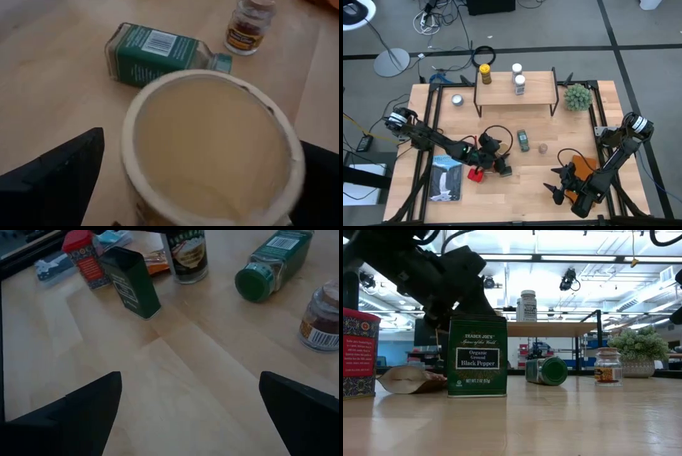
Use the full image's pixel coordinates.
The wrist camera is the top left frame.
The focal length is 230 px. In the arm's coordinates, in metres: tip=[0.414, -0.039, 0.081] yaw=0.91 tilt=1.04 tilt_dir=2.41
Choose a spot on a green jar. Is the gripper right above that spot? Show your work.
Green jar: pixel (163, 49)
Spot straight below the gripper: (162, 191)
Error right in the image ≈ -0.005 m
Error up in the image ≈ 0.100 m
Image right, in the arm's axes = (cos(yaw), sin(yaw)) = (cos(0.91), sin(0.91)) = (0.614, 0.790)
Image up, in the arm's axes = (-sin(yaw), cos(yaw)) = (-0.790, 0.614)
Move = error right · image right + error up · image up = -0.005 · (0.614, 0.790) + 0.100 · (-0.790, 0.614) = (-0.082, 0.057) m
Goal = tip + move = (0.414, -0.039) + (-0.082, 0.057) = (0.332, 0.018) m
Distance to move = √((-0.082)² + 0.057²) = 0.100 m
Lined up (within 0.02 m)? 0.100 ≥ 0.02, so no
